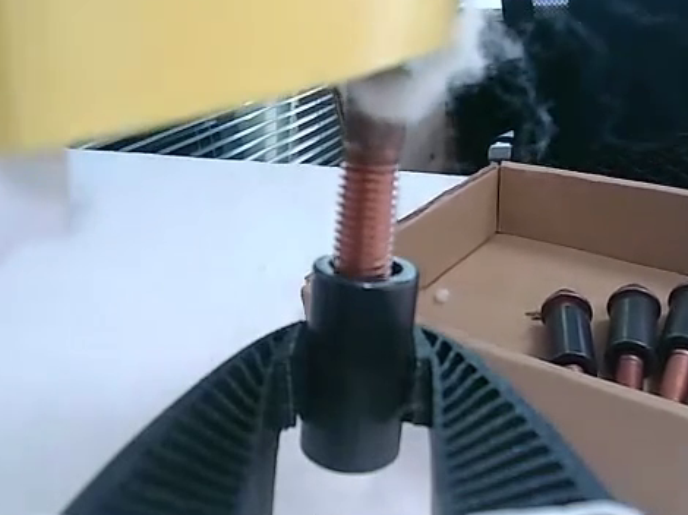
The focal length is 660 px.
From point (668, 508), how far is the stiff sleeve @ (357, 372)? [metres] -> Approx. 0.13 m
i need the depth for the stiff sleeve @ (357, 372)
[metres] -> Approx. 0.12 m
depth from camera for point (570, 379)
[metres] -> Approx. 0.19 m
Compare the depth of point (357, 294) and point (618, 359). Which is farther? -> Point (618, 359)
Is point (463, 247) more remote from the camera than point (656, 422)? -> Yep
